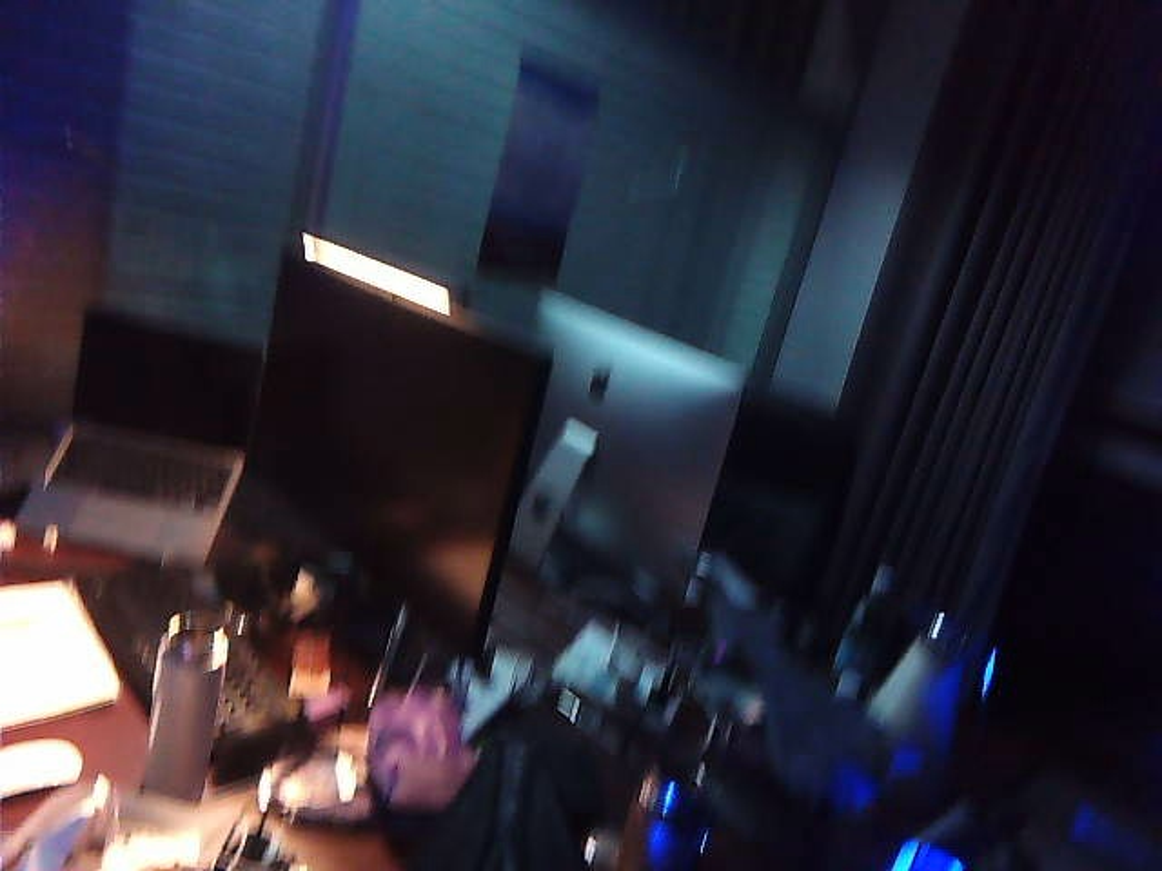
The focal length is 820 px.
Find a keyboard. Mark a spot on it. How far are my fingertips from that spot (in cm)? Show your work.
Where the fingertips would meet: pixel (514, 754), depth ≈ 9.6 cm
Keyboard: pixel (102, 463), depth ≈ 143.9 cm
Forward = object depth − fingertip depth = 143.9 − 9.6 = 134.3 cm
Right of the fingertips ≈ -83.8 cm
Down from the fingertips ≈ 1.6 cm
Straight-line distance = √(forward² + right² + down²) = √(134.3² + (-83.8)² + 1.6²) = 158.3 cm
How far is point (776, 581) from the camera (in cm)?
234.3
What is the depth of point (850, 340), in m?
3.159
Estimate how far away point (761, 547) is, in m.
2.330
